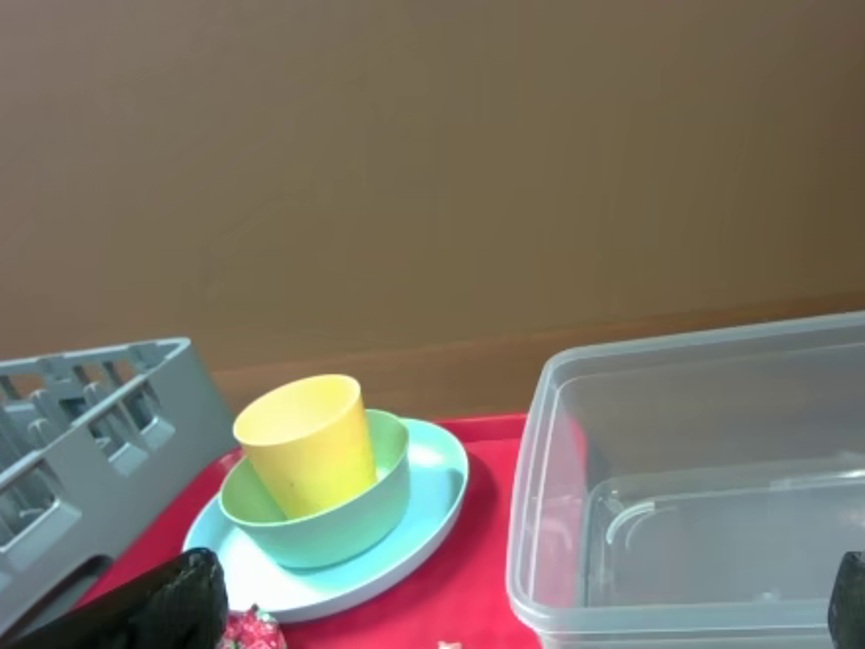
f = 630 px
The Euclidean distance from the yellow cup at (302, 429) to the small pale blue bowl at (310, 542) measures 63 mm.
The yellow cup at (302, 429) is roughly 64 mm across.
The yellow cup at (302, 429) lies at roughly 361 mm from the camera.
